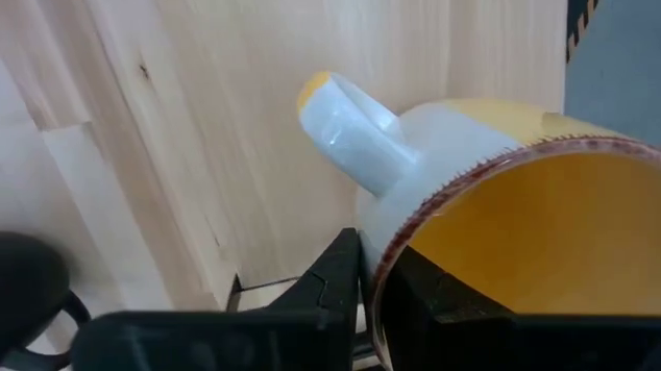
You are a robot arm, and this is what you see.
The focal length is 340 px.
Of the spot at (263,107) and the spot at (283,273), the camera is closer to the spot at (263,107).
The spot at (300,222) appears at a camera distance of 14.7 centimeters.
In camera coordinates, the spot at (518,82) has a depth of 13.8 centimeters.
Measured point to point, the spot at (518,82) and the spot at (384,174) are 8.8 centimeters apart.
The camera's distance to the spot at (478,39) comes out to 13.1 centimeters.
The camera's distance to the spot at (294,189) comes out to 14.2 centimeters.
